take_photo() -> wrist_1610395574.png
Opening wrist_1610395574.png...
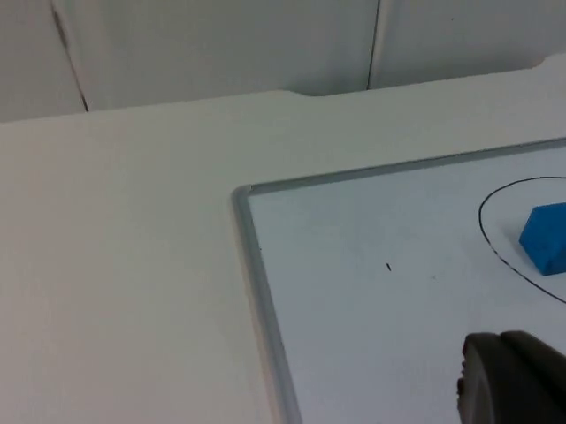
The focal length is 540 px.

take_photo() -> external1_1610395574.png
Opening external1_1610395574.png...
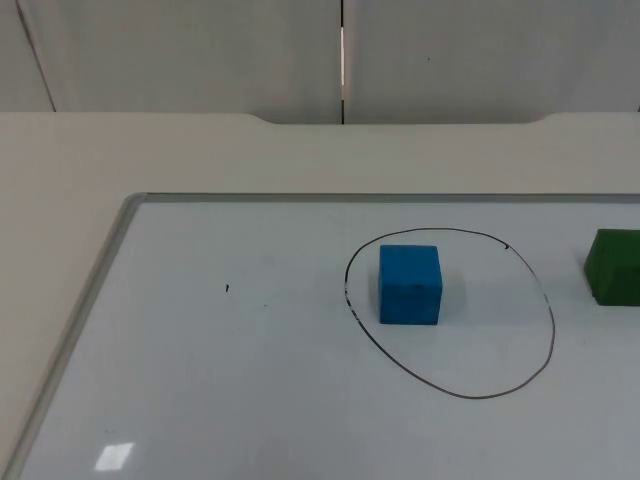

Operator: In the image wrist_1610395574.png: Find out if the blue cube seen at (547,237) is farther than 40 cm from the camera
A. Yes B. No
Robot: A. Yes
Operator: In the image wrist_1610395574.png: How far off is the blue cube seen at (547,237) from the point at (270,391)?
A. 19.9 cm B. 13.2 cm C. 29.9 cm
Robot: C. 29.9 cm
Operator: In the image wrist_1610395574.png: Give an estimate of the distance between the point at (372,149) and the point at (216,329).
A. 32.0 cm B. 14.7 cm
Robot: A. 32.0 cm
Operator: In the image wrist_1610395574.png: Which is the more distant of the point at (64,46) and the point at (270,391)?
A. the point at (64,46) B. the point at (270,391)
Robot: A. the point at (64,46)
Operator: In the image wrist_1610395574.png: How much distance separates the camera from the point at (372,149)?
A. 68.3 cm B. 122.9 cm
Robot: A. 68.3 cm
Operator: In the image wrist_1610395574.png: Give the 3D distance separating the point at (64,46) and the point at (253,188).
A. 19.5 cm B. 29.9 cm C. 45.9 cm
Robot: B. 29.9 cm
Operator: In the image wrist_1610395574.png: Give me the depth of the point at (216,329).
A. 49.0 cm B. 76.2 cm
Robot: A. 49.0 cm
